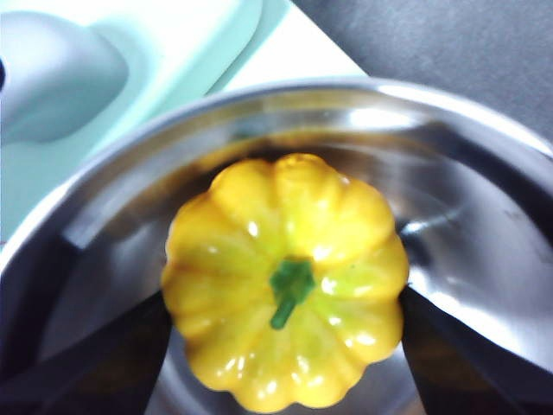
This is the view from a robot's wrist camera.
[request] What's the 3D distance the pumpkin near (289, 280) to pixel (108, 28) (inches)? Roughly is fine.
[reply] My estimate is 4 inches.
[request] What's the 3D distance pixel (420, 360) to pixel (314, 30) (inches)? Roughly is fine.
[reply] My estimate is 5 inches.
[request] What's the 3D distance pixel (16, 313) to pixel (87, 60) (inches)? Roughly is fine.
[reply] My estimate is 3 inches.
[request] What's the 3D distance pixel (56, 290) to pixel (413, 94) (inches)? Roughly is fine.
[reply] My estimate is 4 inches.
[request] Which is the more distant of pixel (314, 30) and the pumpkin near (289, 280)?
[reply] Probably pixel (314, 30).
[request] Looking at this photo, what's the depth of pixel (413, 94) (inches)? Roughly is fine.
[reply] Somewhere near 4 inches.
